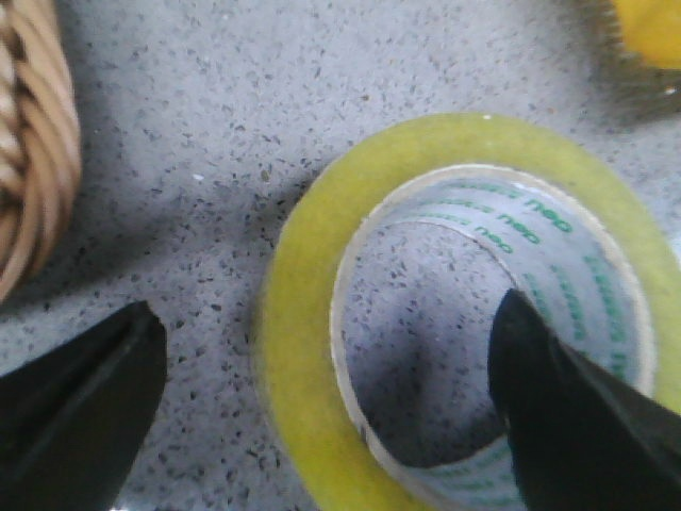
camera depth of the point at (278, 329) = 11.2 cm
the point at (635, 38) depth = 20.5 cm
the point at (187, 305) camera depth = 15.5 cm
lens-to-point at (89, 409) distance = 7.6 cm
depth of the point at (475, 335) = 17.3 cm
